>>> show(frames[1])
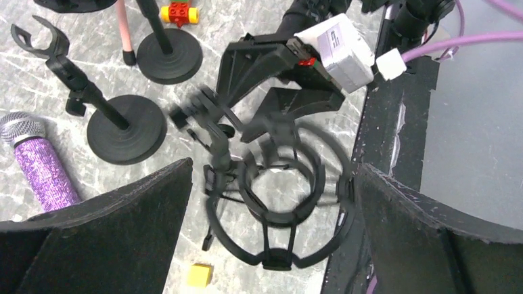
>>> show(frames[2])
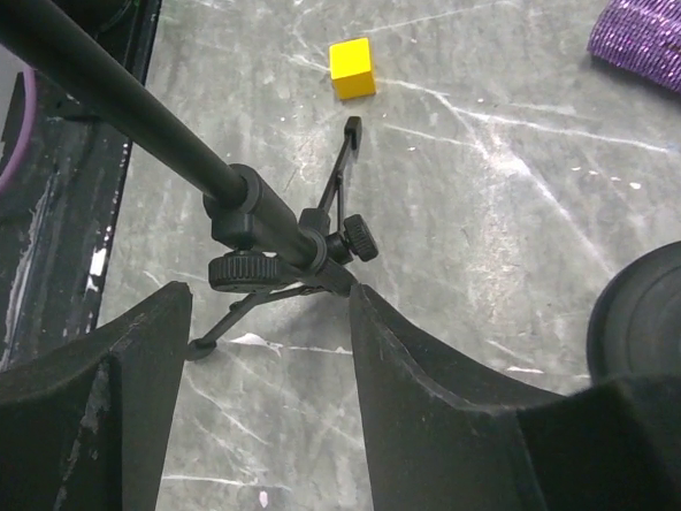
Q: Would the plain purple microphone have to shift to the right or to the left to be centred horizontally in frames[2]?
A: Left
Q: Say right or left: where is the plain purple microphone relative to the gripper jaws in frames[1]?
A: Left
